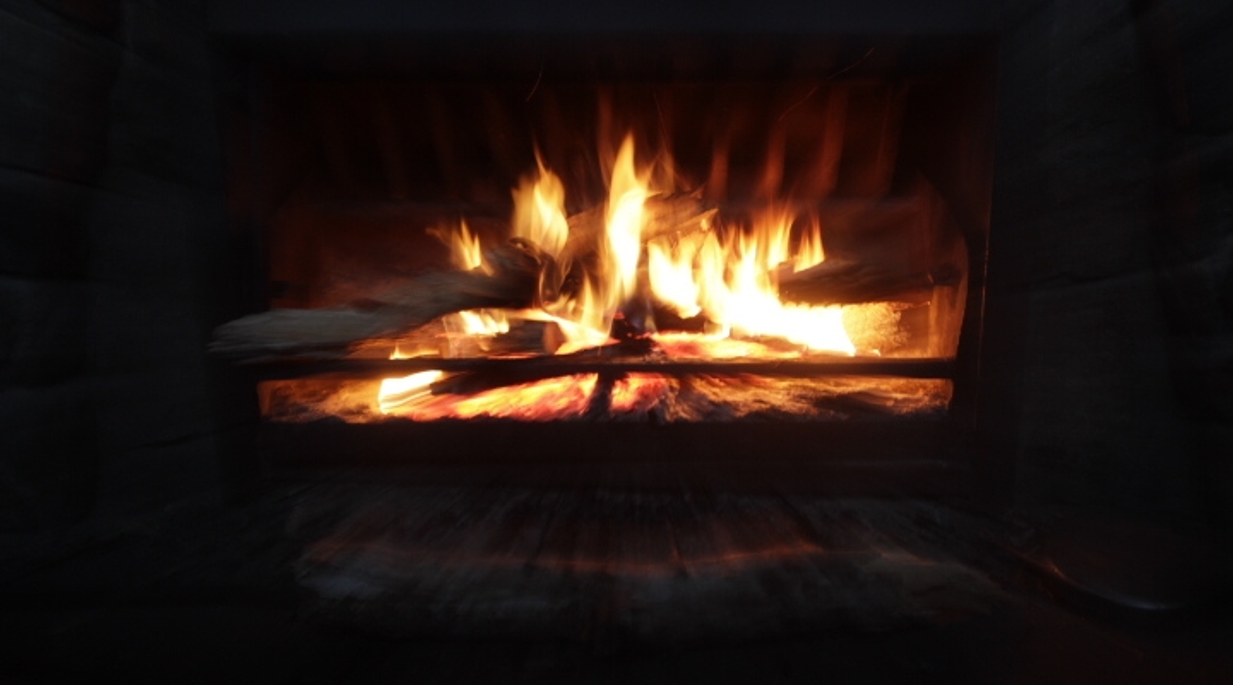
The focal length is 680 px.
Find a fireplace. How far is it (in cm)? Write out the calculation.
Location: (530, 220)
Edge pixels: (262, 247), (982, 247)
Apparent size = 982 - 262 = 720 px
True size ≈ 61.3 cm
Distance = focal length * true size / apparent size = 680 * 61.3 / 720 = 57.9 cm
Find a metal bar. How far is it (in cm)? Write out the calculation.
Location: (600, 365)
Edge pixels: (245, 365), (954, 365)
Apparent size = 954 - 245 = 709 px
True size ≈ 54.3 cm
Distance = focal length * true size / apparent size = 680 * 54.3 / 709 = 52.1 cm
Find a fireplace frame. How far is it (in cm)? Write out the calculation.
Location: (649, 444)
Edge pixels: (232, 218), (978, 327)
Apparent size = sqrt((978 - 232)^2 + (327 - 218)^2) = 754 px
True size ≈ 57.6 cm
Distance = focal length * true size / apparent size = 680 * 57.6 / 754 = 51.9 cm
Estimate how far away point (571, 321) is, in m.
0.626
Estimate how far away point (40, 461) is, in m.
0.407
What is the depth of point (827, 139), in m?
0.586
